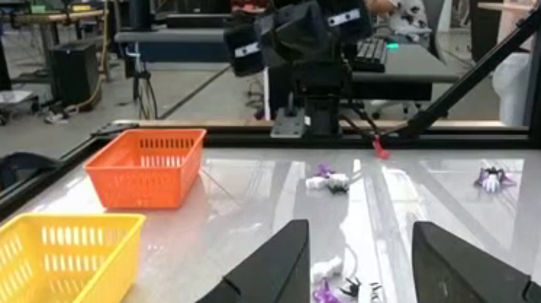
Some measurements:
**Question:** In a list sorted by decreasing x-coordinate, would an object exactly at the image centre come before or after the black spider at pixel 353,290? Answer in JSON.
**Answer:** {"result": "after"}

**Question:** If this photo were cropped to just its left half, would most of the black spider at pixel 353,290 survive the crop? Answer in JSON.
**Answer:** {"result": "no"}

